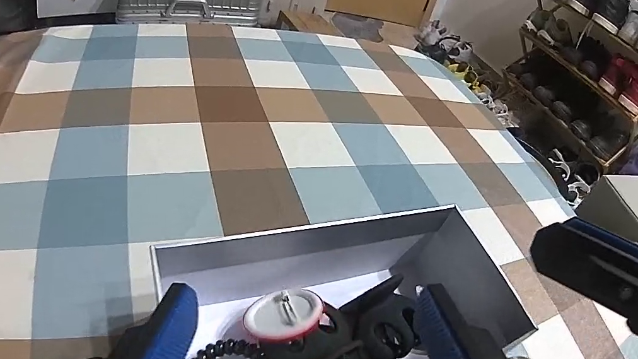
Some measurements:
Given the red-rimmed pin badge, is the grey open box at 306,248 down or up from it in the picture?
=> up
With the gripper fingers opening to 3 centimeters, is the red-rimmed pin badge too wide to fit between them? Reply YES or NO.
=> YES
